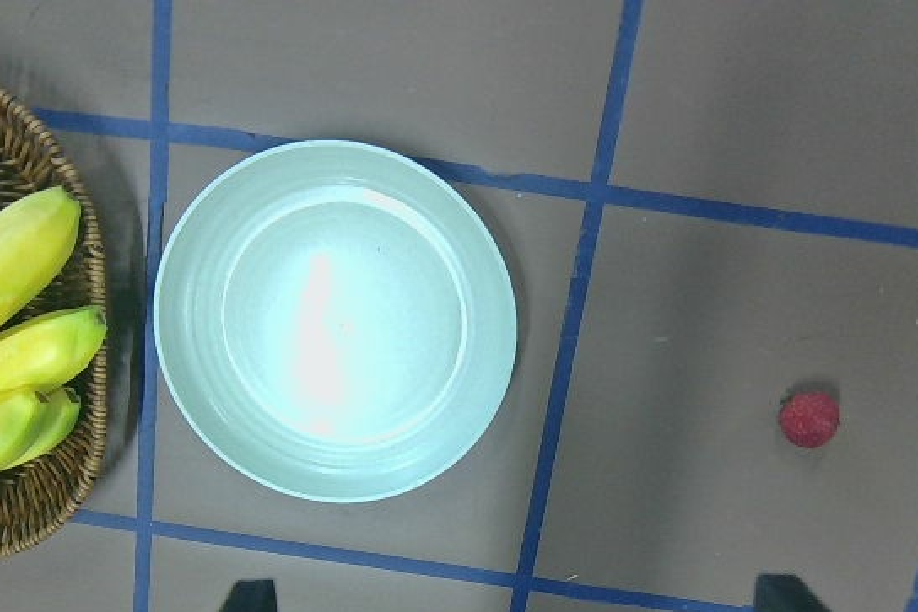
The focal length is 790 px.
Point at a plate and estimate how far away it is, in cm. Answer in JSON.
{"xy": [336, 299], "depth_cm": 44.0}
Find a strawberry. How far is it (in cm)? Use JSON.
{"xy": [809, 417], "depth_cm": 42.8}
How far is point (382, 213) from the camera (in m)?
0.424
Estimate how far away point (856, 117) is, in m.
0.407
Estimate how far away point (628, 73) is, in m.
0.407
